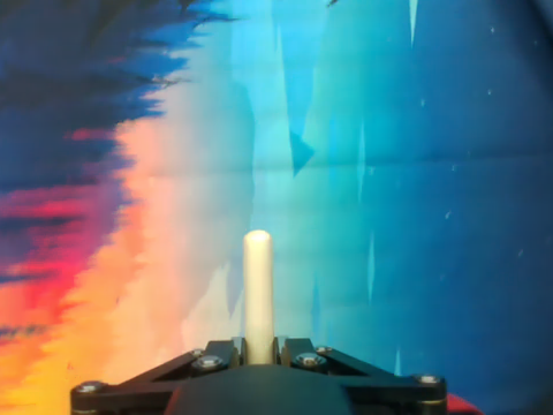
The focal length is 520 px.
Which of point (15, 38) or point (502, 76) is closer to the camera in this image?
point (15, 38)

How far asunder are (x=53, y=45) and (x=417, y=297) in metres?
0.356

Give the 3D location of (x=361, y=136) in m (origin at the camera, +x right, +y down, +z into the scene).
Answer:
(0.070, -0.059, 0.432)

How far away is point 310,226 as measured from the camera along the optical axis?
424mm

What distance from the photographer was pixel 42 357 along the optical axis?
15.67 inches

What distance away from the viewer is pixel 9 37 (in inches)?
16.13

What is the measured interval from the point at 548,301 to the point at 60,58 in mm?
444

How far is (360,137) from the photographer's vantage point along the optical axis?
43.2 cm

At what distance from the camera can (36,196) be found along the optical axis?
1.328 ft

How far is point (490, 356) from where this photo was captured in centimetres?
43.1

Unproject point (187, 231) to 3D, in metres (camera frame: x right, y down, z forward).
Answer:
(-0.071, 0.019, 0.414)

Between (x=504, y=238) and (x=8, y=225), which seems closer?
(x=8, y=225)

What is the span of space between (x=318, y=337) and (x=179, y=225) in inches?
5.63

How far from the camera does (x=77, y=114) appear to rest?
0.411 metres

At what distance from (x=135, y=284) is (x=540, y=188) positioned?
13.52 inches

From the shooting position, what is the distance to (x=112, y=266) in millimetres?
407

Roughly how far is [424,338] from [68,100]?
1.127 feet

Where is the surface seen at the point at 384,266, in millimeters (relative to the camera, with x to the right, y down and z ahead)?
(88, 48, 427)

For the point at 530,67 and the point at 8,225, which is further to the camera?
the point at 530,67

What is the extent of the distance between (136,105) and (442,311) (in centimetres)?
30.0

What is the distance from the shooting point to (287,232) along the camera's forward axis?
42.2 centimetres
